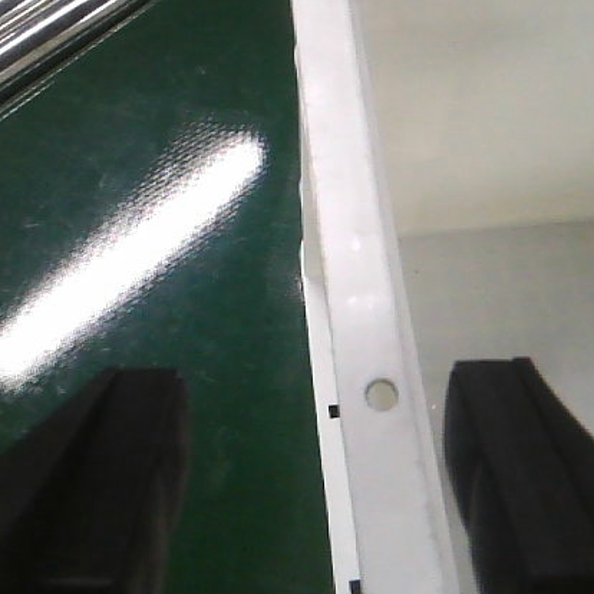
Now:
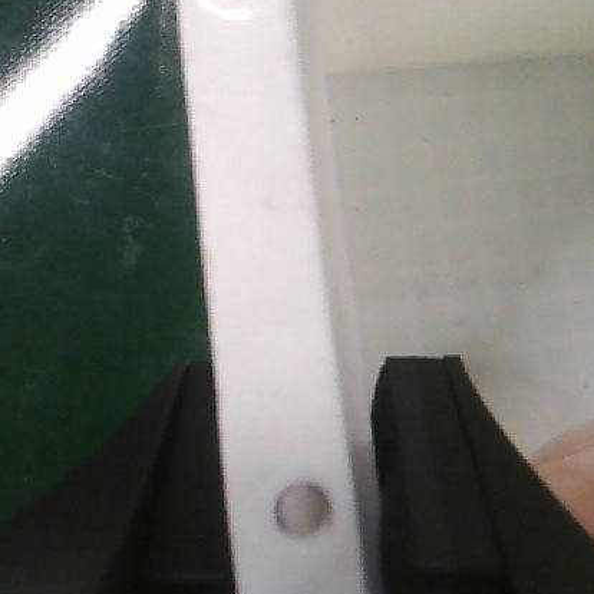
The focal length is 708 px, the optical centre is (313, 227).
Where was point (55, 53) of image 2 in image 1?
[173, 239]
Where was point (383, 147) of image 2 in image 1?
[445, 303]
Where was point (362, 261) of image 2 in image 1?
[430, 403]
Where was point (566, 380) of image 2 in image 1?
out of view
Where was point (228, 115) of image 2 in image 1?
[333, 198]
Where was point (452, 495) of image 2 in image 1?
on the gripper
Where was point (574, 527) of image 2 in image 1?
on the gripper
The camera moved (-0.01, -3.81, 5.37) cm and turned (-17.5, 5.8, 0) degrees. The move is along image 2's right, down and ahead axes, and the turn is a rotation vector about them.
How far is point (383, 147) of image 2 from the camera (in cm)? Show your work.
Match in image 1: (445, 303)
Lens distortion: small
Corrected for the turn = (445, 303) rotated by (17.5, -5.8, 0) degrees = (373, 85)
Parallax in y = 85 - 147 = -62 px
Pixels from centre = 85 - 227 = -142 px
Depth = (focal length * move down - pixels from centre * move ahead) / parallax = (708 * (-3.81) - (-142) * 5.37) / (-62) = (-2697.48 - (-762.54)) / (-62) = -1934.94 / (-62) = 31.2 cm
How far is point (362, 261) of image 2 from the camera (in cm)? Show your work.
Match in image 1: (430, 403)
Lens distortion: small
Corrected for the turn = (430, 403) rotated by (17.5, -5.8, 0) degrees = (355, 182)
Parallax in y = 182 - 261 = -79 px
Pixels from centre = 182 - 227 = -45 px
Depth = (focal length * move down - pixels from centre * move ahead) / parallax = (708 * (-3.81) - (-45) * 5.37) / (-79) = (-2697.48 - (-241.65)) / (-79) = -2455.83 / (-79) = 31.1 cm
